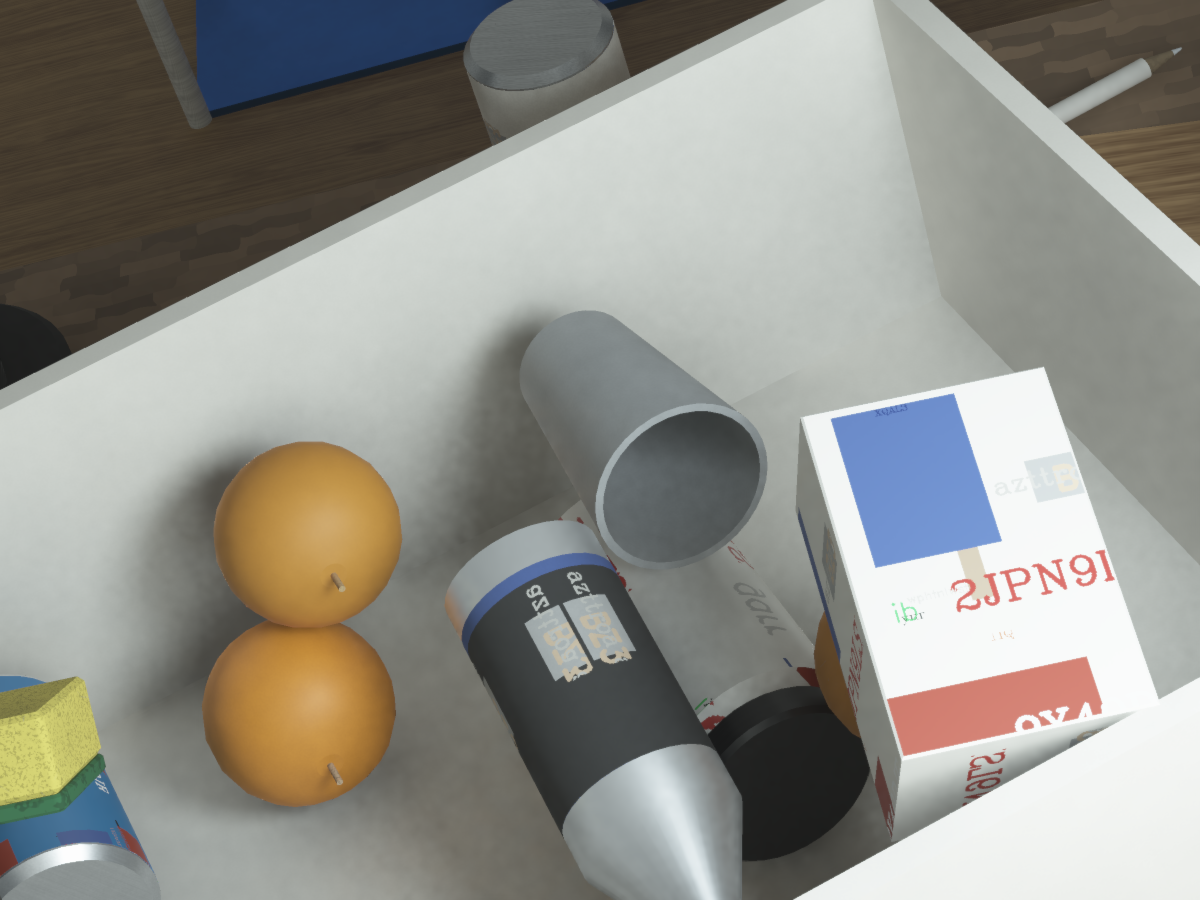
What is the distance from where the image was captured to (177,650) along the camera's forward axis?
1262 mm

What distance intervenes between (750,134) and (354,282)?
16.9 cm

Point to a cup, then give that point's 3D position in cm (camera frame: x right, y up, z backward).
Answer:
(667, 467), at (2.5, -0.7, -118.1)

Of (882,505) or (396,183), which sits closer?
(882,505)

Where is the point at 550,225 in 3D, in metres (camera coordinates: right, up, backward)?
(-0.019, 0.087, -1.221)

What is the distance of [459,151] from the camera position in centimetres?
269.0

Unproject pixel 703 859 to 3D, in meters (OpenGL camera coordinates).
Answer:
(0.034, -0.135, -1.036)

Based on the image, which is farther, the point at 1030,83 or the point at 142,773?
the point at 1030,83

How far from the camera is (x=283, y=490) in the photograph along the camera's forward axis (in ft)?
3.75

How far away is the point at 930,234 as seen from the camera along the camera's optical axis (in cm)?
130.3

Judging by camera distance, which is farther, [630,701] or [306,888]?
[306,888]

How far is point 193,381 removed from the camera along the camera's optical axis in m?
1.19

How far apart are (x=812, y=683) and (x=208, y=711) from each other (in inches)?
9.23

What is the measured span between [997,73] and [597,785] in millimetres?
312

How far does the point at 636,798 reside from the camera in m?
1.04

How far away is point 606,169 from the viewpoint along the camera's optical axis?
1217 millimetres

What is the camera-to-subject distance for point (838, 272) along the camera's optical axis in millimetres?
1299

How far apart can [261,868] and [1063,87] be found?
1.703 feet
